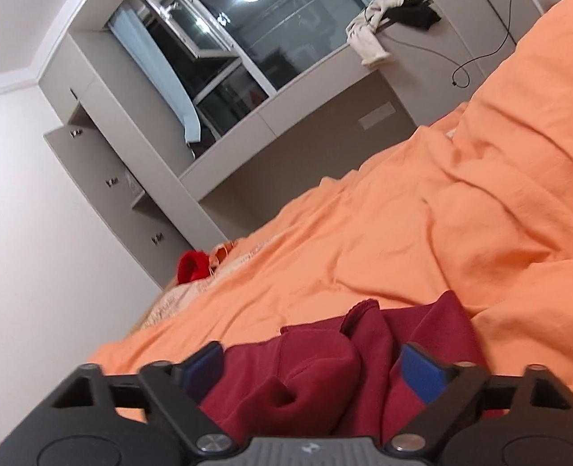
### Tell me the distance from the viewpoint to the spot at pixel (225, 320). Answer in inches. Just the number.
21.1

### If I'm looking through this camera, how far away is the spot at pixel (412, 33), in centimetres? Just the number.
133.2

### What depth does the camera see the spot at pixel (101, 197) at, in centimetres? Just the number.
216.7

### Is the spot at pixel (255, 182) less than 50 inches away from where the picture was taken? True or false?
false

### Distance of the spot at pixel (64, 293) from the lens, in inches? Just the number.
65.7

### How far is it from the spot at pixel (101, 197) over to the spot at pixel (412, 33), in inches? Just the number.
88.6

